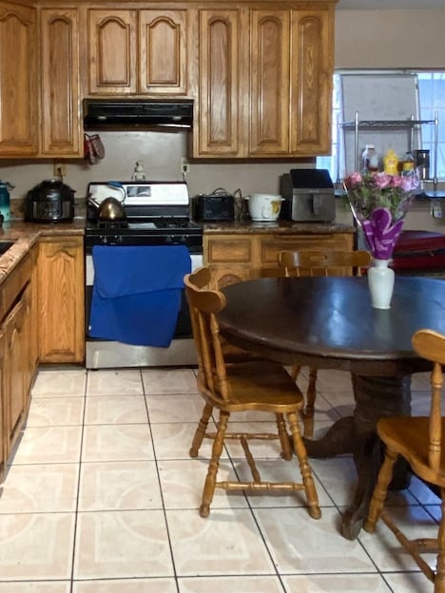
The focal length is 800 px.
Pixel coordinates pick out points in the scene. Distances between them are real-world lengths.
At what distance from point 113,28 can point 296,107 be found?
119 cm

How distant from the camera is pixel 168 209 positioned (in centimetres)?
508

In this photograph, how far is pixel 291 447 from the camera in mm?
3365

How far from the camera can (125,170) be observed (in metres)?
5.30

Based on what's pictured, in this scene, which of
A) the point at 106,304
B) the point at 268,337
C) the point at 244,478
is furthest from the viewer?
the point at 106,304

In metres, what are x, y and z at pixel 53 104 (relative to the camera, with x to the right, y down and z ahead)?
(-1.01, -1.15, 4.83)

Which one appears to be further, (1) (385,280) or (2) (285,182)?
(2) (285,182)

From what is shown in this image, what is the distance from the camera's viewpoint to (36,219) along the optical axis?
4888 millimetres

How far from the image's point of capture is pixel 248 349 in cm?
253

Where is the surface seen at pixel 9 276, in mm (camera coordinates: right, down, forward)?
(-836, -80, 3181)

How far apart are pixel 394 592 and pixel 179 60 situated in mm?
3507

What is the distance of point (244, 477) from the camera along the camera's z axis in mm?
3140

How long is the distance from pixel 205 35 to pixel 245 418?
93.4 inches

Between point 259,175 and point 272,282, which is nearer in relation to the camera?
point 272,282

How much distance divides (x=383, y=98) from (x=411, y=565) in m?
3.67

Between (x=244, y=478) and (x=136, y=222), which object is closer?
(x=244, y=478)

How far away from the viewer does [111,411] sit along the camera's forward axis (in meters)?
4.01

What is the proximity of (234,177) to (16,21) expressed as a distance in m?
1.64

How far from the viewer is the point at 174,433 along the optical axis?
3.65 metres

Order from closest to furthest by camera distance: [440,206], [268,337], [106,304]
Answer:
[268,337] < [106,304] < [440,206]

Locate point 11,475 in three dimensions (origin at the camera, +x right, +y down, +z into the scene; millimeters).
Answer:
(-826, 704, 3159)

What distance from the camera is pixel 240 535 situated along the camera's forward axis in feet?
8.70

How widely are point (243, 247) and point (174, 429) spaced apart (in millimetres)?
1437
